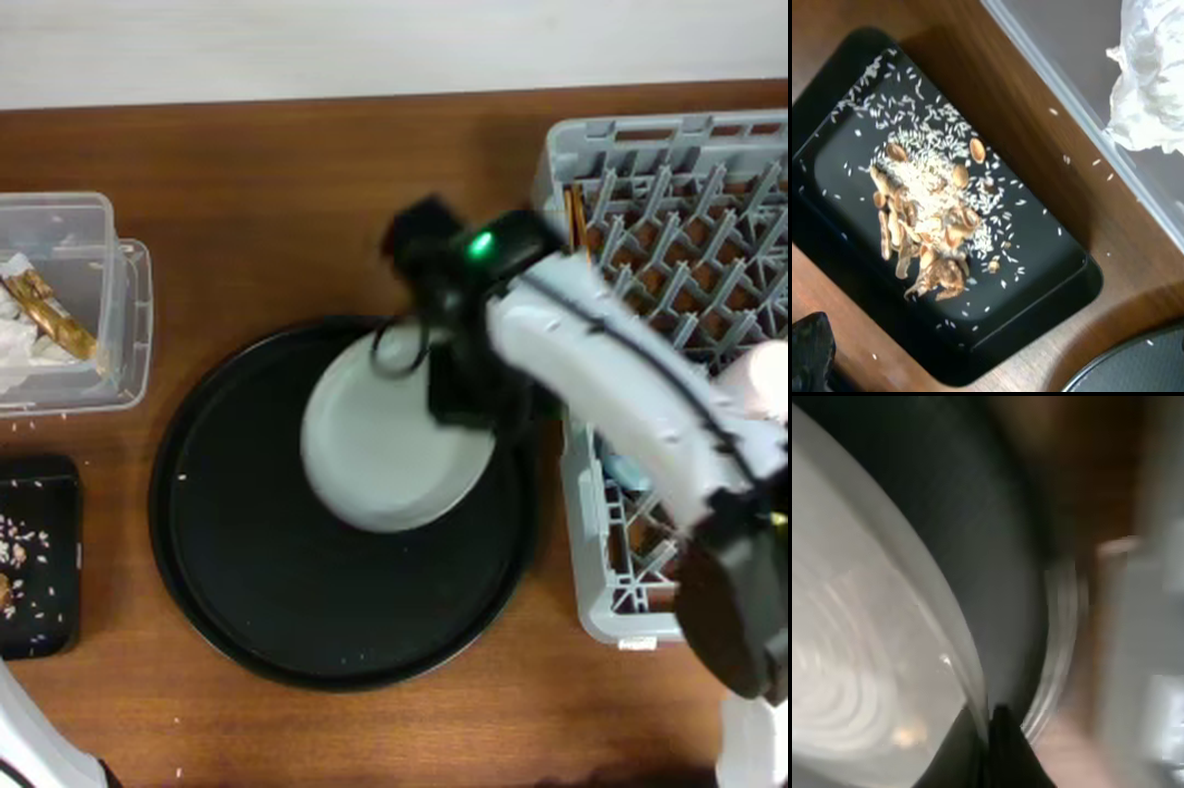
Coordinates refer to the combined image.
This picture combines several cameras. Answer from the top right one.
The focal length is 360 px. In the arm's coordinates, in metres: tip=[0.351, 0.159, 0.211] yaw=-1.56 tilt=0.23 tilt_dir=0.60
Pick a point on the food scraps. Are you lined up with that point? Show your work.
Food scraps: pixel (921, 228)
Where the gripper would land: (1044, 174)
Error right in the picture ~ -0.107 m
Error up in the picture ~ -0.051 m
Picture right, in the arm's axes = (cos(yaw), sin(yaw)) = (cos(-1.56), sin(-1.56)) = (0.011, -1.000)
Picture up, in the arm's axes = (-sin(yaw), cos(yaw)) = (1.000, 0.011)
Move = error right * picture right + error up * picture up = -0.107 * (0.011, -1.000) + (-0.051) * (1.000, 0.011) = (-0.052, 0.106) m
New position = tip + move = (0.351, 0.159) + (-0.052, 0.106) = (0.299, 0.265) m
Length of the move = sqrt((-0.052)**2 + 0.106**2) = 0.118 m
Lined up (within 0.02 m)? 0.118 >= 0.02, so no
